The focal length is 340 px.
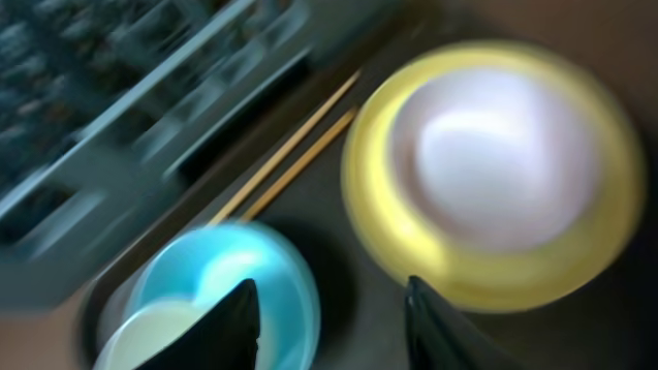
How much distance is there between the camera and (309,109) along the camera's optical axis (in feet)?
0.904

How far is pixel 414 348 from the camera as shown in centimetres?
8.6

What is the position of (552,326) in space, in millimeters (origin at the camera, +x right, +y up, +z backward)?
(143, -91, -215)

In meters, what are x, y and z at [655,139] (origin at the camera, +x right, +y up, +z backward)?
(0.230, 0.032, -0.237)

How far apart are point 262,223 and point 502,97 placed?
0.674ft

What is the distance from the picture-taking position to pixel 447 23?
0.282 m

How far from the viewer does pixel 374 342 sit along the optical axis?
22.8 centimetres

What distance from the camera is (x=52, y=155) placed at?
301 mm

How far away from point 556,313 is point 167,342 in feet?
0.763

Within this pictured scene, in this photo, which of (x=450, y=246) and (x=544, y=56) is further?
(x=544, y=56)

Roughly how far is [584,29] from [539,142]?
0.109m

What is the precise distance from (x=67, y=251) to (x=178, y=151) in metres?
0.105

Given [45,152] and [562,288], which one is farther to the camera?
[45,152]

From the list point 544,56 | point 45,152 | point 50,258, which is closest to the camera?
point 50,258

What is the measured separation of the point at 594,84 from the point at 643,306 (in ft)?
0.519

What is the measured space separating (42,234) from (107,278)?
6.2 centimetres

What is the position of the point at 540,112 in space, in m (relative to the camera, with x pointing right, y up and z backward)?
(0.154, 0.053, -0.244)

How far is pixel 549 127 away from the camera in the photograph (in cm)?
24.2

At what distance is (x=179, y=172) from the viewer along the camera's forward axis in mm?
254

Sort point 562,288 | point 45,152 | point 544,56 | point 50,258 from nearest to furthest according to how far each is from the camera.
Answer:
point 562,288, point 50,258, point 544,56, point 45,152

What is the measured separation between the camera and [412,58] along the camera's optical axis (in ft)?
0.912

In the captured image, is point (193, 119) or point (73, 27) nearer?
point (193, 119)

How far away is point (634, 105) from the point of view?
245 millimetres
